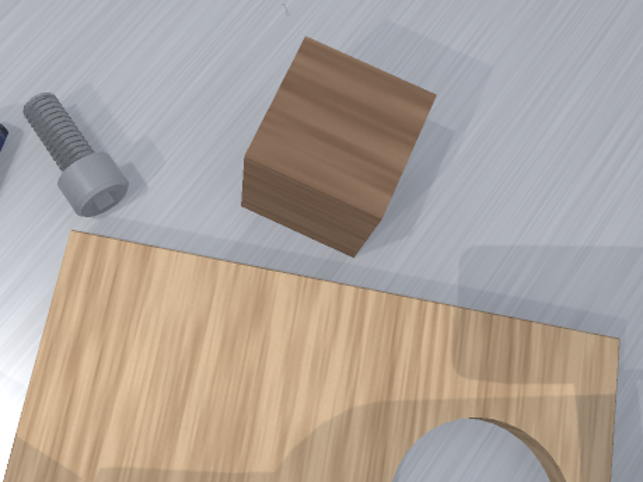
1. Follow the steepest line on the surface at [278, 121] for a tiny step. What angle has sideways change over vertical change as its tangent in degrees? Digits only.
90
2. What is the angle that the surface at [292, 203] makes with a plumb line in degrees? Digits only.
0
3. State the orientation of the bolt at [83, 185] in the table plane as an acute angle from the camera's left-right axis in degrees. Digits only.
54
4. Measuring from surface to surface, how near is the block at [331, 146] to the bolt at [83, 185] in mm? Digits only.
29
